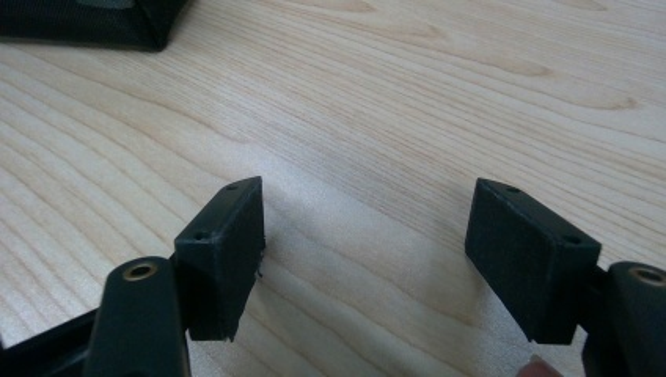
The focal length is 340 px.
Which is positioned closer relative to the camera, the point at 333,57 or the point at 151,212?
the point at 151,212

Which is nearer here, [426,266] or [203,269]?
[203,269]

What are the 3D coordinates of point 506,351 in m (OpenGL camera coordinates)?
(0.047, -0.044, -0.091)

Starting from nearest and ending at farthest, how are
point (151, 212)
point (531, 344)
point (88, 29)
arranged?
point (531, 344), point (151, 212), point (88, 29)

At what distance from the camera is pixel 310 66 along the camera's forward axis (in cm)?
14.5

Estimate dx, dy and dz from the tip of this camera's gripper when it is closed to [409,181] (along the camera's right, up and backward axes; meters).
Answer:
(0.018, 0.009, -0.005)

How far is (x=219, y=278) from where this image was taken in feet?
0.21

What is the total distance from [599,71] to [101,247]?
0.20 m

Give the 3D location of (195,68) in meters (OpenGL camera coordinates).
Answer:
(-0.058, 0.051, -0.145)

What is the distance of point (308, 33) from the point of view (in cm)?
15.6

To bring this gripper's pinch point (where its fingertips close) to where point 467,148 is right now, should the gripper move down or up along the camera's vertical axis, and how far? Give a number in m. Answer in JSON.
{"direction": "up", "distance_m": 0.021}

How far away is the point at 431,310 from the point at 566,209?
5.8 centimetres

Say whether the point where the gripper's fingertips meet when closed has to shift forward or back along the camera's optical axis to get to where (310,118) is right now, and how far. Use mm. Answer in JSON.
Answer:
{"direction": "forward", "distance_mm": 19}

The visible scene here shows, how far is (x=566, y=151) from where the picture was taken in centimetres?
12.3

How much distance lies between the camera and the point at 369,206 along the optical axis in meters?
0.11

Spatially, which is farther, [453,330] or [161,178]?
[161,178]

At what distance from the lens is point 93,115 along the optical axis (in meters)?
0.13

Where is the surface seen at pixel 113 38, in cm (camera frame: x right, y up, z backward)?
(-9.4, 6.4, -14.5)

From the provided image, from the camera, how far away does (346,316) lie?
96 mm

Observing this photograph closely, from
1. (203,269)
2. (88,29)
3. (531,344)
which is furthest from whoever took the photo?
(88,29)

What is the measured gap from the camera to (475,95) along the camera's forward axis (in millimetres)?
137

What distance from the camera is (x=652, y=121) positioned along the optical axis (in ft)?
0.42

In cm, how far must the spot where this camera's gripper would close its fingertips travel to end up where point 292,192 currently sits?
2.3

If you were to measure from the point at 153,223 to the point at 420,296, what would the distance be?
0.284ft

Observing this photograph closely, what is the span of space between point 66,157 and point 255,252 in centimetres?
8.9

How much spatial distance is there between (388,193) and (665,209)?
0.09 metres
